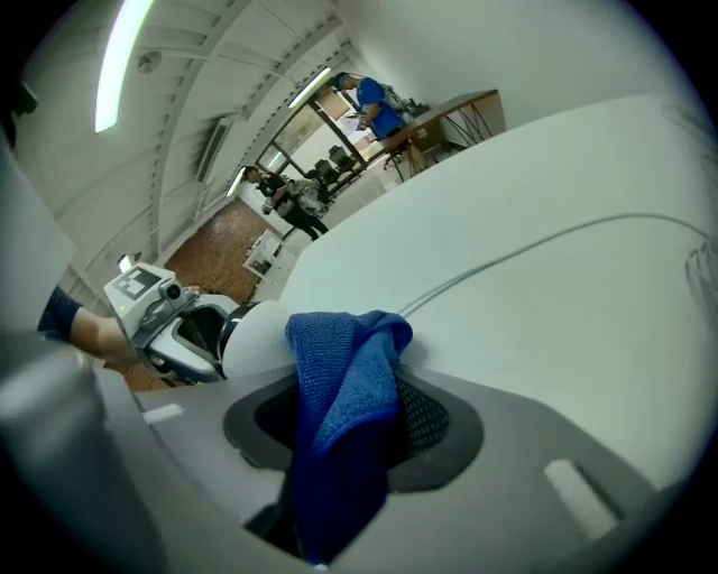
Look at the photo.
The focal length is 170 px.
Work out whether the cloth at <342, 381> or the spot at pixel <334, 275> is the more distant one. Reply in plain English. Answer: Comparing the cloth at <342, 381> with the spot at pixel <334, 275>, the object at greater depth is the spot at pixel <334, 275>.
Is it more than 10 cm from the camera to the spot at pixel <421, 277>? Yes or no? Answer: Yes.
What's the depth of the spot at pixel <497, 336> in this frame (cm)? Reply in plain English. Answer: The camera is separated from the spot at pixel <497, 336> by 8.3 cm.
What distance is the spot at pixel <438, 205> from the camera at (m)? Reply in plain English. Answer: From the viewpoint of this photo, the spot at pixel <438, 205> is 0.194 m away.
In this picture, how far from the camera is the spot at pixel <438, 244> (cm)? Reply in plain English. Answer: Along the camera's viewing axis, the spot at pixel <438, 244> is 15.9 cm out.
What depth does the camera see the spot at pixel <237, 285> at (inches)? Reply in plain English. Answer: The spot at pixel <237, 285> appears at a camera distance of 150.1 in.
